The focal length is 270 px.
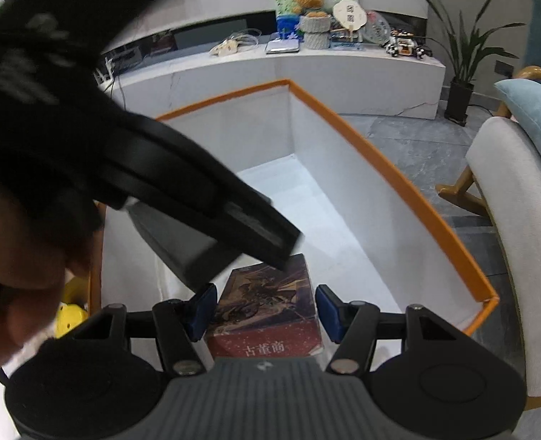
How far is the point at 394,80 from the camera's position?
100.8 cm

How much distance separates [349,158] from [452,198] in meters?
0.66

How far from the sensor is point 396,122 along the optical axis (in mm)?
1116

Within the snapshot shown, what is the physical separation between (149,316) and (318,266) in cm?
20.1

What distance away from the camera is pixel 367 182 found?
0.21 metres

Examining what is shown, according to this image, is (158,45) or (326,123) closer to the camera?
(326,123)

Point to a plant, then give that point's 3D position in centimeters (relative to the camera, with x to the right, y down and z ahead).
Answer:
(464, 56), at (94.2, -79.7, 85.5)

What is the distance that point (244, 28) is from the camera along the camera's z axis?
1.14 m

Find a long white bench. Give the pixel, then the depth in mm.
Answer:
(307,74), 1052 mm

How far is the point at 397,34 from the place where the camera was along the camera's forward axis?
92.6cm

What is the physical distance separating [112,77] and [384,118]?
1.51 metres

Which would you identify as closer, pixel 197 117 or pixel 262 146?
pixel 197 117

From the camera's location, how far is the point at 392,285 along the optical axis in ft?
0.73

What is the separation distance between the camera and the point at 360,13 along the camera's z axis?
3.007ft

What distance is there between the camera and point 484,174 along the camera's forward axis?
1.503ft

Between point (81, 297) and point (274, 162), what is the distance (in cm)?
30.6

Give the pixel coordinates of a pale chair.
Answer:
(515, 235)

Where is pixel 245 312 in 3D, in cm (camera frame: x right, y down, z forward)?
(-1.1, 4.0, 11.3)

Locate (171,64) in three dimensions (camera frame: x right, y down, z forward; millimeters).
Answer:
(-507, -809, 1156)

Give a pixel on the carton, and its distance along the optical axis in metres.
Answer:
(357, 187), 0.228 metres

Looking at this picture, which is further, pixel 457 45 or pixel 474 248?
pixel 457 45
